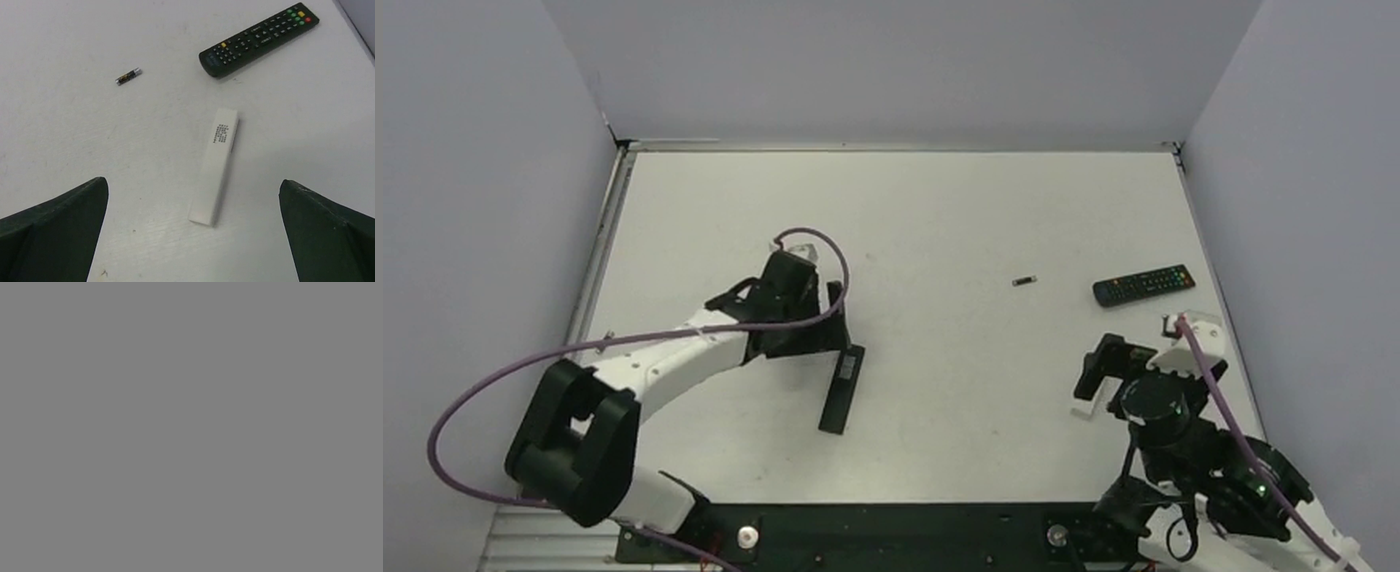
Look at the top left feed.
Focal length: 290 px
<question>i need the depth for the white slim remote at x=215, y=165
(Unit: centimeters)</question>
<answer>34.7 cm.</answer>
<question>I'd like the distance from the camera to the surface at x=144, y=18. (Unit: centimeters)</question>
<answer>50.5 cm.</answer>
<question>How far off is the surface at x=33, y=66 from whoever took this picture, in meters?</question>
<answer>0.515 m.</answer>
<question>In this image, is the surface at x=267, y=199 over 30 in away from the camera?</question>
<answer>No.</answer>
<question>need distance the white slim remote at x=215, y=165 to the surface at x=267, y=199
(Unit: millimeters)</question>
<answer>74 mm.</answer>
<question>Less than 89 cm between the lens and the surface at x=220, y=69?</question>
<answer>Yes.</answer>
